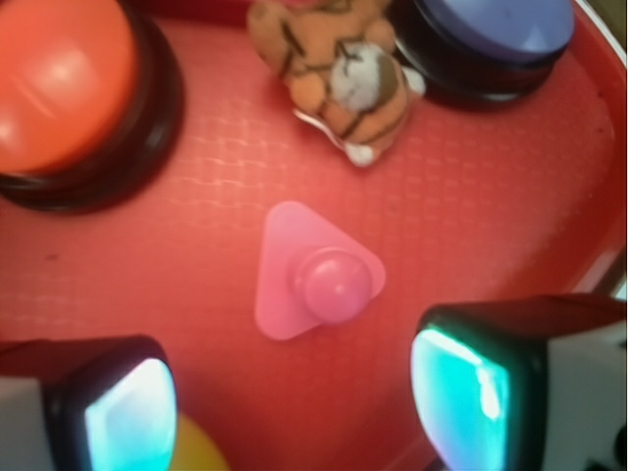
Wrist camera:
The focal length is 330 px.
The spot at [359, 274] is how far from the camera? Approximately 7.3 cm
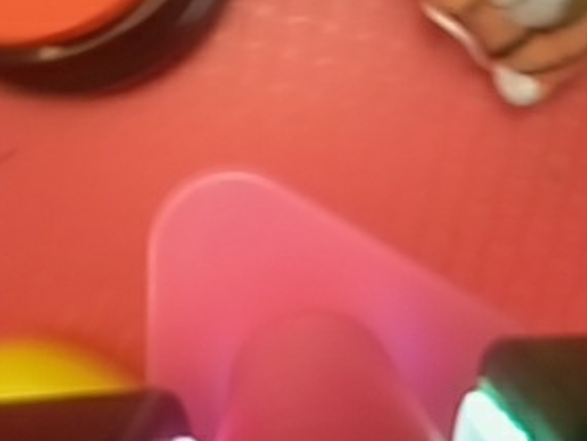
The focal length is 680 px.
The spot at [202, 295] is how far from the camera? Approximately 17.0 cm
